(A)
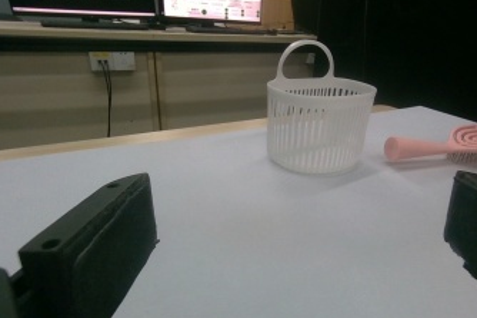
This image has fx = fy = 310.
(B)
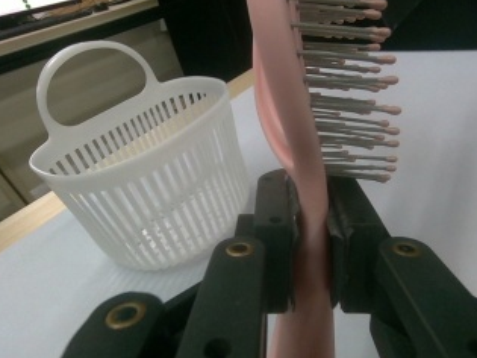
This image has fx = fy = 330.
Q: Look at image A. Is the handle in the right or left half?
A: right
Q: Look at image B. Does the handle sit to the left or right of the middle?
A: left
